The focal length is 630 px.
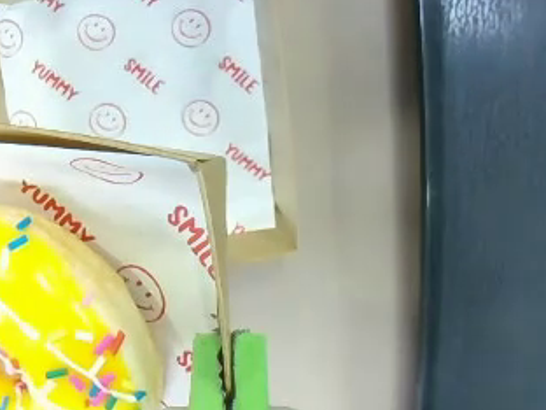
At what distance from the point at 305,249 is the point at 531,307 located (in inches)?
5.52

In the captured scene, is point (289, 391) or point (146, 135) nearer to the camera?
point (146, 135)

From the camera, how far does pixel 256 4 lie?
280mm

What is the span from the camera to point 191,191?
0.137 metres

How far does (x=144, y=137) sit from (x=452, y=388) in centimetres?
23.8

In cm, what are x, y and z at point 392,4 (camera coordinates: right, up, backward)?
(5.7, 9.3, -28.2)

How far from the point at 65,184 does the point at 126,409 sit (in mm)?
61

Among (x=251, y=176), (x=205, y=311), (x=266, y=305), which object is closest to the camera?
(x=205, y=311)

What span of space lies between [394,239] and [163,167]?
0.218 m

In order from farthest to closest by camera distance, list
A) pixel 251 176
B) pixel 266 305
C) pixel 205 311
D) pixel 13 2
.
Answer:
pixel 266 305 > pixel 251 176 > pixel 13 2 > pixel 205 311

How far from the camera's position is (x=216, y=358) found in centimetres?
13.2

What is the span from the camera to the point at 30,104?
29.5 centimetres

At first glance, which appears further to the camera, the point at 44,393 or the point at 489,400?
the point at 489,400

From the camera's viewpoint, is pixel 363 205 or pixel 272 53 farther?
pixel 363 205

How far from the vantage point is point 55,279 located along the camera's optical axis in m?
0.142

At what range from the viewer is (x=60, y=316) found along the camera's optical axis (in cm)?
14.5

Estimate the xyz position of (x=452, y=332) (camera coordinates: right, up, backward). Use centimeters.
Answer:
(10.5, -7.3, -35.4)

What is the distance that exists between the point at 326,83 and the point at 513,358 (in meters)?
0.206

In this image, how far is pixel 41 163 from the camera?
137 millimetres

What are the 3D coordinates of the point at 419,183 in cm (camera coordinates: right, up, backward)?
(7.5, 1.1, -32.0)

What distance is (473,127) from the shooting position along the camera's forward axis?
0.995ft

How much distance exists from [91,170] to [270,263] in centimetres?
20.8

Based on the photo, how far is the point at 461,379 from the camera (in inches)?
14.55
